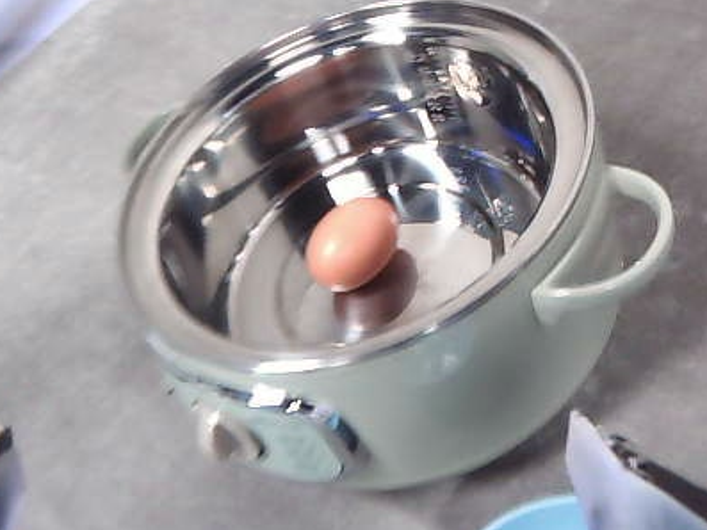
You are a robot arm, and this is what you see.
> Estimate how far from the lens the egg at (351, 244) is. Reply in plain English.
It's 41.6 cm away.
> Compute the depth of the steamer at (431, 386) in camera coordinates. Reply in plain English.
Roughly 32.8 cm.
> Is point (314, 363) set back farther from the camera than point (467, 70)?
No
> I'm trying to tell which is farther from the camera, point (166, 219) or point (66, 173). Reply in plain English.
Point (66, 173) is further away.
